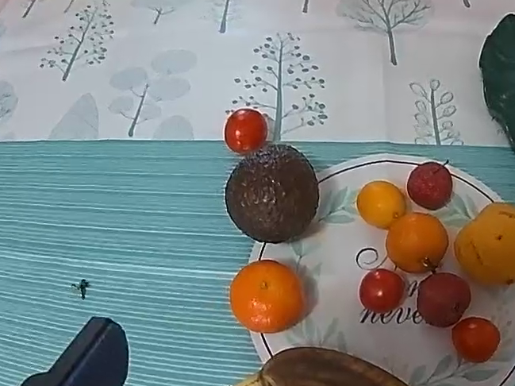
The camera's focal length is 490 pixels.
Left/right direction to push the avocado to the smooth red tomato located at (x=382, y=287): right.
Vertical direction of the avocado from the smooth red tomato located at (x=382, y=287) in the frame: up
